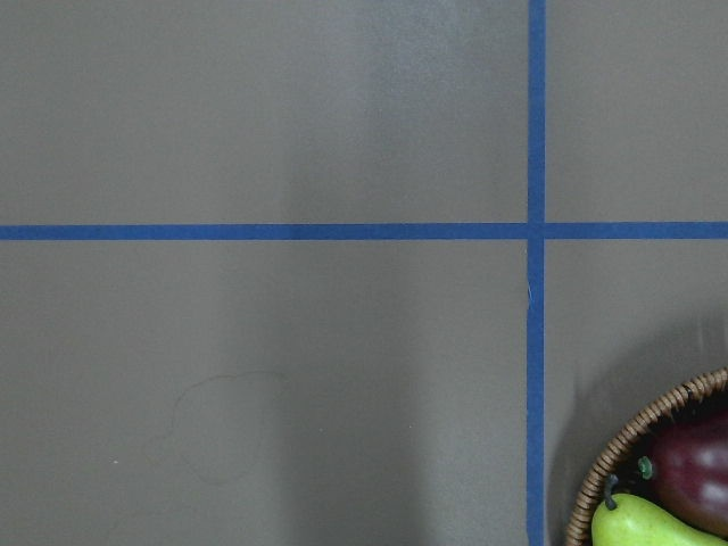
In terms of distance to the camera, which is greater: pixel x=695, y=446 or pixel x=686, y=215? pixel x=686, y=215
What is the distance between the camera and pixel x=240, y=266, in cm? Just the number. 34.1
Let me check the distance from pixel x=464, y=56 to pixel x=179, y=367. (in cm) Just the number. 27.0
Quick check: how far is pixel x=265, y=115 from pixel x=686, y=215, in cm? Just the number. 26.5
